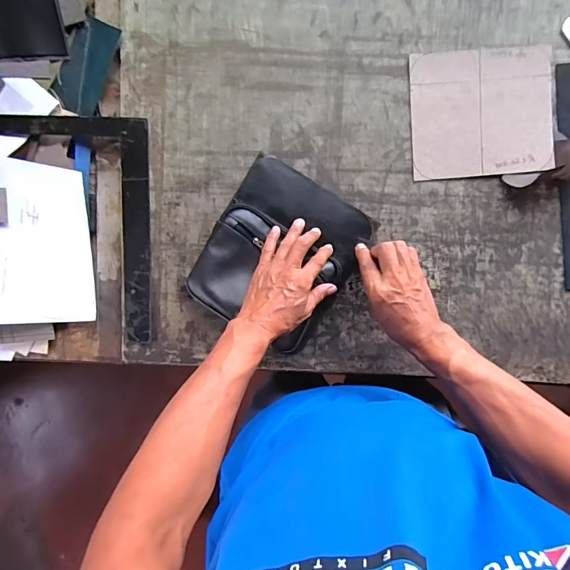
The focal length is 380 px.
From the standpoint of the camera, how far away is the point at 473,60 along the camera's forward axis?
517mm

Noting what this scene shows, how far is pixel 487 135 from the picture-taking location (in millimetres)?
517

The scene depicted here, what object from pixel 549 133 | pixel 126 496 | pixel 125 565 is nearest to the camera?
pixel 125 565

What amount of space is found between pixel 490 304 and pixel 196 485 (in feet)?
1.47

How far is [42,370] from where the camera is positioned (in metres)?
1.55

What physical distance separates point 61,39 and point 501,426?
0.74 meters

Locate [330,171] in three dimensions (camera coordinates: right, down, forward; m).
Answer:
(0.064, -0.157, 0.531)

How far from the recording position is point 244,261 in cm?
52.3

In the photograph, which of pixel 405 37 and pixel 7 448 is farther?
pixel 7 448

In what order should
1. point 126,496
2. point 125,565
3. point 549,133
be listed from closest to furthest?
point 125,565 < point 126,496 < point 549,133

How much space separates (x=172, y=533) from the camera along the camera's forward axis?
11.73 inches

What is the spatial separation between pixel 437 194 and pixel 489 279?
0.471ft

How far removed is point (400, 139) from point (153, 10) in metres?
0.38

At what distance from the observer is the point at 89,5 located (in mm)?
560

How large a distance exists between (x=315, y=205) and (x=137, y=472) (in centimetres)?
37.9

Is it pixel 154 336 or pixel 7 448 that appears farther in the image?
pixel 7 448

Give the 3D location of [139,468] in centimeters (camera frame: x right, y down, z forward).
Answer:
(-12.1, 15.4, 31.3)

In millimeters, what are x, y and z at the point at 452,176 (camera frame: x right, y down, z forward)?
(233, -150, 521)

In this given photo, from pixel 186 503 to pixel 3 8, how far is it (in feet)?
2.20

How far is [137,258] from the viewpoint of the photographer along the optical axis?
1.802 ft

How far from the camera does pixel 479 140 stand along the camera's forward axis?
51.8cm

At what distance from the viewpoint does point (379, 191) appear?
526 mm
